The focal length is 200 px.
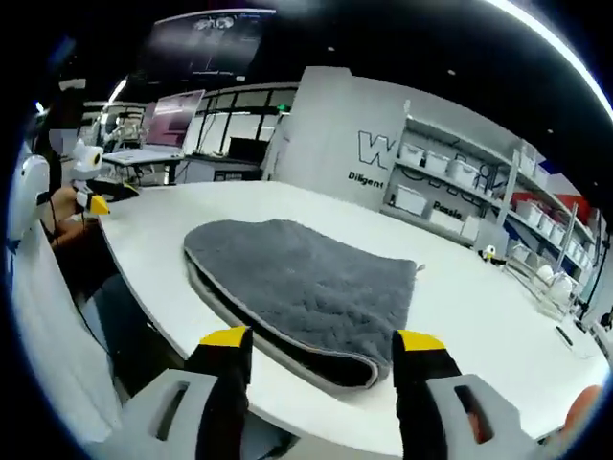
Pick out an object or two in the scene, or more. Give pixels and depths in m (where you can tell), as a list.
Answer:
- table (489, 316)
- towel (306, 287): 0.274 m

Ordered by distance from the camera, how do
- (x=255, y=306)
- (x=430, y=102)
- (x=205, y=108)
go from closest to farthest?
(x=255, y=306), (x=430, y=102), (x=205, y=108)

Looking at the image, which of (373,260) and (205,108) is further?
(205,108)

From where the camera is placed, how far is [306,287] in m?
0.278

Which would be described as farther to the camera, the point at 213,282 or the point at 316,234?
the point at 316,234

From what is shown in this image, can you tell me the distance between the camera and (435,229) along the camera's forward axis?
2161 millimetres

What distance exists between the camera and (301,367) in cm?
16.1

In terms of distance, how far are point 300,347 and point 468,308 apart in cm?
38.5

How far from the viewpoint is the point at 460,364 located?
7.03 inches

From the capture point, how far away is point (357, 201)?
113.60 inches

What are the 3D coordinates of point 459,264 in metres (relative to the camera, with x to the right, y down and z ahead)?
(0.550, 0.102, 0.630)

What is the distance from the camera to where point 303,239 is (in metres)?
0.443

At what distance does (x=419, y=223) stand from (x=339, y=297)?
8.186 feet

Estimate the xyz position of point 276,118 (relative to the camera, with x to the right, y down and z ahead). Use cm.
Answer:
(-80.9, -244.1, 358.5)

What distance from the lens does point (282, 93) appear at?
3396 millimetres

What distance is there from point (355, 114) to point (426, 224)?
185.4cm

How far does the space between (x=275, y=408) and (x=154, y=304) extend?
0.563 feet

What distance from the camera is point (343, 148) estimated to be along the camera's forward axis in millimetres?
2737
